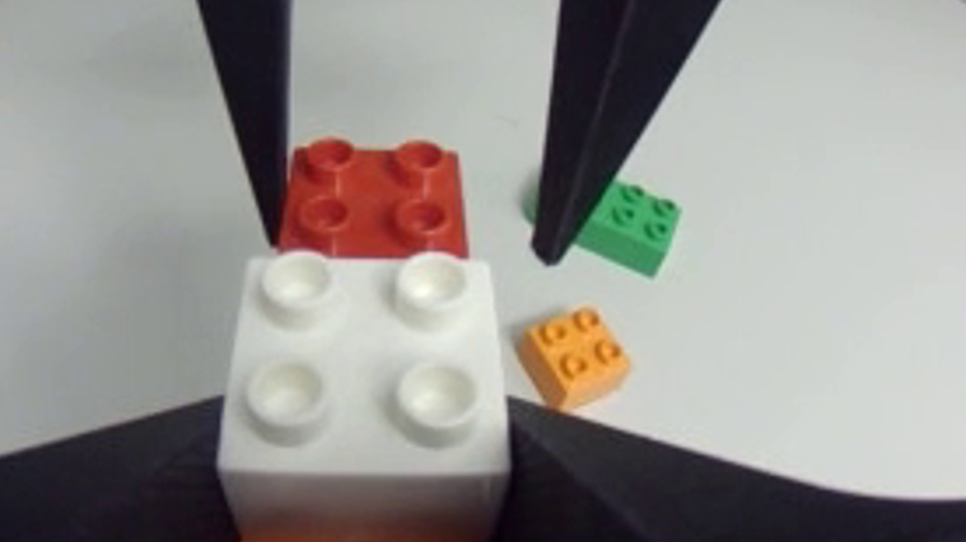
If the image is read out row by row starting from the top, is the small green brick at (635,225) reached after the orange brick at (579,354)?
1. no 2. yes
1. no
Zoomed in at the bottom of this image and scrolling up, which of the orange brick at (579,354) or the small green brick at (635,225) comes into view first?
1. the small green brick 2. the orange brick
2. the orange brick
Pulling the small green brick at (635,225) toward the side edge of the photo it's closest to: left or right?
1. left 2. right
2. right
